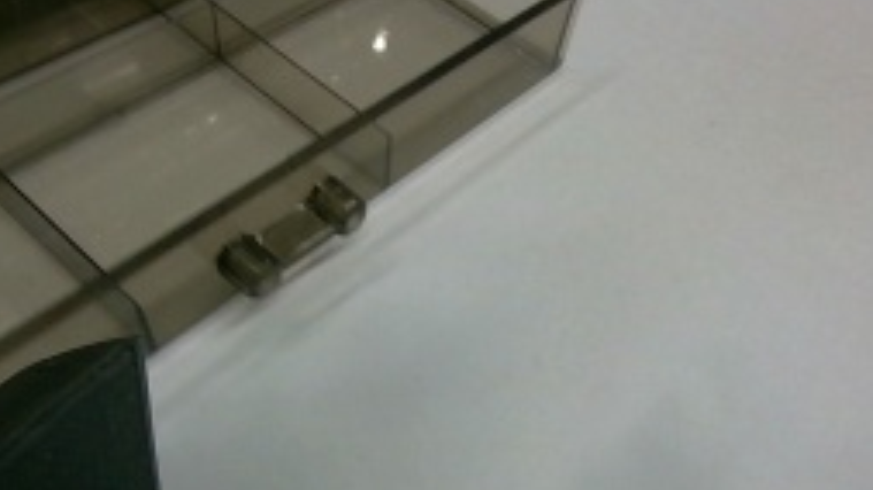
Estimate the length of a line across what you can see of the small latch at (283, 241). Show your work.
Real size ≈ 3.4 cm
Opposite edges: (231, 281), (353, 190)
Size in the image = √((353 - 231)² + (281 - 190)²) = 152 px
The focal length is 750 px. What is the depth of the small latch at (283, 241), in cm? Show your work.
Depth = focal length · real size / size in the image = 750 · 3.4 / 152 = 16.8 cm
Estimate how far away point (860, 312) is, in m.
0.191
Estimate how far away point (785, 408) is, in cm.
17.2
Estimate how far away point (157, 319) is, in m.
0.153
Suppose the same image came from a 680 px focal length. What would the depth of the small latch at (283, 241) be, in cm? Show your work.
Depth = focal length · real size / size in the image = 680 · 3.4 / 152 = 15.2 cm
